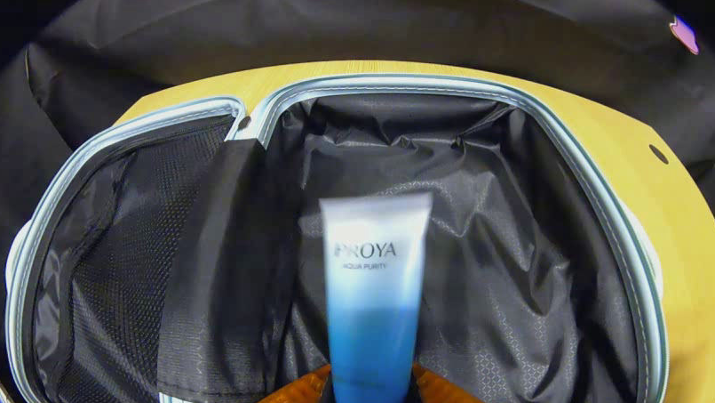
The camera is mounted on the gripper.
* **range to the spot at pixel 259,49:** 37.4 cm
* **the spot at pixel 303,234 range from camera:** 18.2 cm
* **the spot at pixel 587,343 distance to camera:** 10.5 cm
* **foreground pick, the spot at pixel 560,338 vs the spot at pixel 250,368:** the spot at pixel 250,368
* **the spot at pixel 195,162 to the spot at pixel 465,183 straight line:** 20.1 cm
* **the spot at pixel 195,162 range from camera:** 18.4 cm
